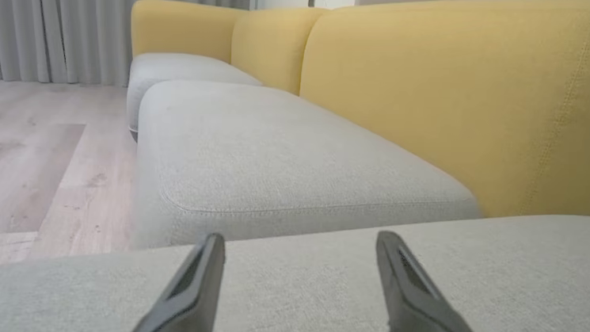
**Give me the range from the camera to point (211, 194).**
approximately 52.0 cm

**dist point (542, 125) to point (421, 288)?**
approximately 68.0 cm

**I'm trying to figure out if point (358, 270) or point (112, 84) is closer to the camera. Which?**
point (358, 270)

